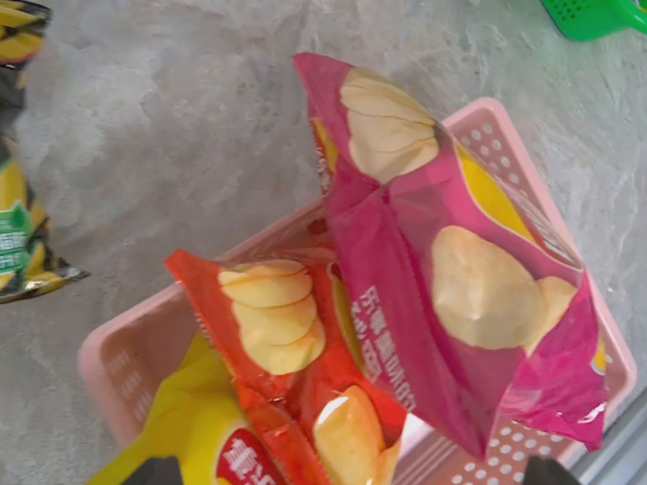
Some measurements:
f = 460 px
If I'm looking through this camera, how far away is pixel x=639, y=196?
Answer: Approx. 0.499 meters
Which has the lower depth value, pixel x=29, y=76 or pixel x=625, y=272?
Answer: Pixel x=29, y=76
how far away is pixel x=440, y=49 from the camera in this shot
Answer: Approx. 0.442 meters
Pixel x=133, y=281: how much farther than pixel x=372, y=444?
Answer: Approx. 0.126 meters
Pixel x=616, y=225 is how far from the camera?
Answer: Approx. 0.486 meters
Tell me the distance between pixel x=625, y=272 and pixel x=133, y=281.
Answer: Approx. 0.483 meters
